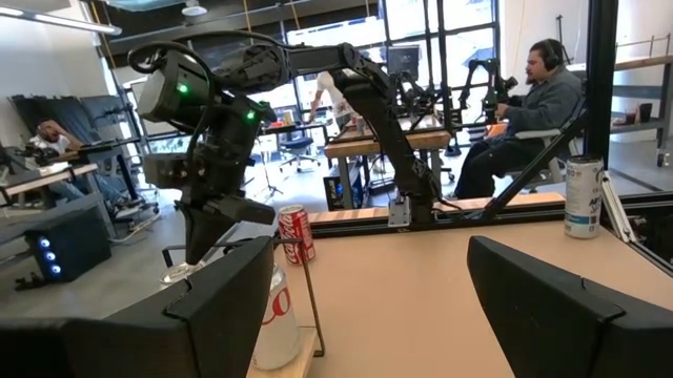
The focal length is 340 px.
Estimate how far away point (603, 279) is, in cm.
53.8
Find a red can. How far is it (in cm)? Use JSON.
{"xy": [292, 216], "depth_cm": 71.5}
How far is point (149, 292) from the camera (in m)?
2.41
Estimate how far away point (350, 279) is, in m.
0.67
